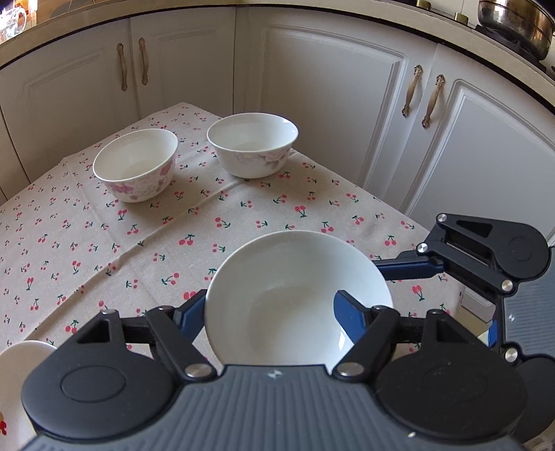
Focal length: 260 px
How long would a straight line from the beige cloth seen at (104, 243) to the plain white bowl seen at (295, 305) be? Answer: 0.212 meters
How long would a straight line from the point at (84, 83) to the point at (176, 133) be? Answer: 0.368 meters
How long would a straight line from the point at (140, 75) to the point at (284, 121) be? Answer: 0.522 meters
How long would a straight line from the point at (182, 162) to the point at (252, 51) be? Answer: 0.612 meters
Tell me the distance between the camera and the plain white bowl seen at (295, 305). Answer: 0.162 meters
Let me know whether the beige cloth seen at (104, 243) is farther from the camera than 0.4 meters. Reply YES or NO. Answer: NO
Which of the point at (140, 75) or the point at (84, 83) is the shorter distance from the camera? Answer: The point at (84, 83)
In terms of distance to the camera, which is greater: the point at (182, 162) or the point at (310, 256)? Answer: The point at (182, 162)
